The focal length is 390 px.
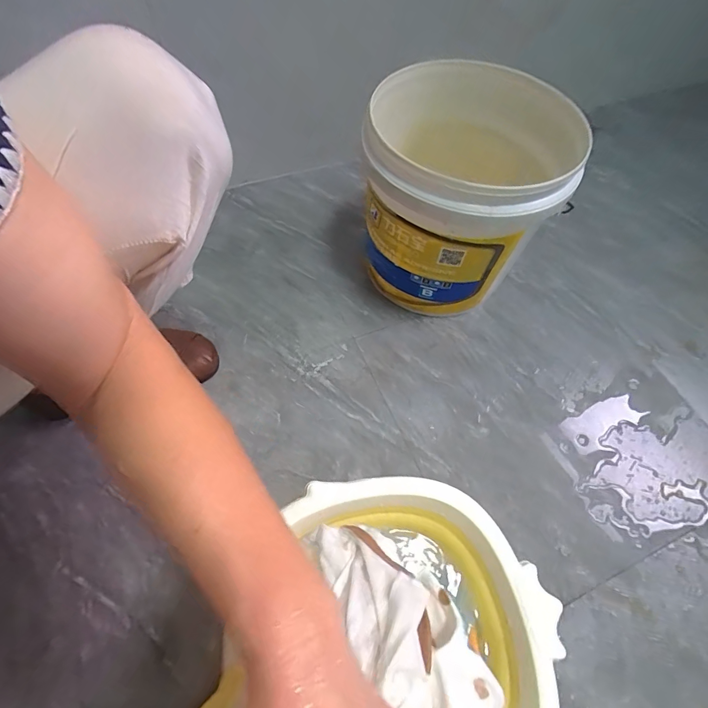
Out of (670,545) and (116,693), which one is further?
(670,545)

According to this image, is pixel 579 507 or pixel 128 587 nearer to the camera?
pixel 128 587

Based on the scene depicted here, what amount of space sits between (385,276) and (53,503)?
50.7 centimetres

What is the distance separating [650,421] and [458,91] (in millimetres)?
510

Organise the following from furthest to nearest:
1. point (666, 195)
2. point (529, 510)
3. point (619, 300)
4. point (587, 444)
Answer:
point (666, 195) → point (619, 300) → point (587, 444) → point (529, 510)

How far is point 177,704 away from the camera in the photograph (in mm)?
376

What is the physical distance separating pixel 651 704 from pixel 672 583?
12.5cm

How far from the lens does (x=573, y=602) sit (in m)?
0.437

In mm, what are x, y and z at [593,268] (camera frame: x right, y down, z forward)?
(406, -144, 669)

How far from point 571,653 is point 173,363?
48.5cm

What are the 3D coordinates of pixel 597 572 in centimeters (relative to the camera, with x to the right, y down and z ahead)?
(28.0, 25.1, 45.4)

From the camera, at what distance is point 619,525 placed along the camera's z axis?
48.1 cm

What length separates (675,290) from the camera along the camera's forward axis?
64.7 centimetres

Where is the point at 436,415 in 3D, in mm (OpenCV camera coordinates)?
(111, 83, 533)

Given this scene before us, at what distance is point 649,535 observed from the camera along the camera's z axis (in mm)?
476

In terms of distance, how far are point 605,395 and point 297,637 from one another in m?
0.540

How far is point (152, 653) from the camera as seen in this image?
396 mm

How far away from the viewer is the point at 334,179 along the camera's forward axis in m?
0.759

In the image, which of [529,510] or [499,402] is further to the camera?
[499,402]

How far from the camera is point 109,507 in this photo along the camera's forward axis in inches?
18.05

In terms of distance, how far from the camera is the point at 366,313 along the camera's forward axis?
0.612 metres

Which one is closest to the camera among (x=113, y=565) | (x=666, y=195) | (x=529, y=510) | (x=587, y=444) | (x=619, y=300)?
(x=113, y=565)

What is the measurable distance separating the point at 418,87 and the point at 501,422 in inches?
18.65
